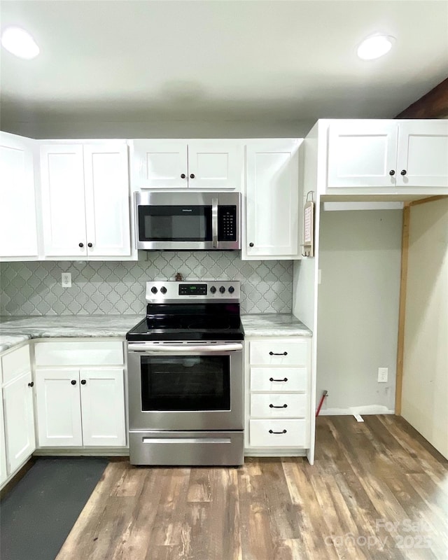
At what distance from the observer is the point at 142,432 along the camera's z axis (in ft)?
6.70

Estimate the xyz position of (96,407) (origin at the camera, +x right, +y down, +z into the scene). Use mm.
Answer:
(-871, 871, 2094)

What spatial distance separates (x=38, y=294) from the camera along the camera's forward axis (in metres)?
2.57

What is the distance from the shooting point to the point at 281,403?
6.84ft

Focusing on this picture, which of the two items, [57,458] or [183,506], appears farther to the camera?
[57,458]

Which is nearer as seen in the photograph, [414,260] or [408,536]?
[408,536]

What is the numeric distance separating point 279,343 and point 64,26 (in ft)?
6.78

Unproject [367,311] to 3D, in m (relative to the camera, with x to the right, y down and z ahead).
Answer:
(1.22, 0.27, 2.62)

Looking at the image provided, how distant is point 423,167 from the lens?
1.94m

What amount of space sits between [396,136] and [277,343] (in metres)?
1.52

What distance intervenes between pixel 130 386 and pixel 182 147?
167 cm

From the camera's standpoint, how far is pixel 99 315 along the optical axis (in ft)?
8.41

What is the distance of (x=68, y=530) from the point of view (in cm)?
160

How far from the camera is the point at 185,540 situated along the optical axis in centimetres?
153

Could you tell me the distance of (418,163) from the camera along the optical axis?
1941mm

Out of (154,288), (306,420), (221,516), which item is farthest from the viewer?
(154,288)

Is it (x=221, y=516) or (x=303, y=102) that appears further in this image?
(x=303, y=102)

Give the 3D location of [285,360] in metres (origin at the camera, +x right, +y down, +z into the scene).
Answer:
(0.41, 0.54, 2.06)

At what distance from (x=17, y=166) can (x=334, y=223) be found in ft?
7.82

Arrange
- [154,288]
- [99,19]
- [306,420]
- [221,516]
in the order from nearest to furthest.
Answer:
[99,19]
[221,516]
[306,420]
[154,288]

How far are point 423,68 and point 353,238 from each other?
117 centimetres

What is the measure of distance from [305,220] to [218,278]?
0.86m

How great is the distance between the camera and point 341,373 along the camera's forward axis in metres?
2.66
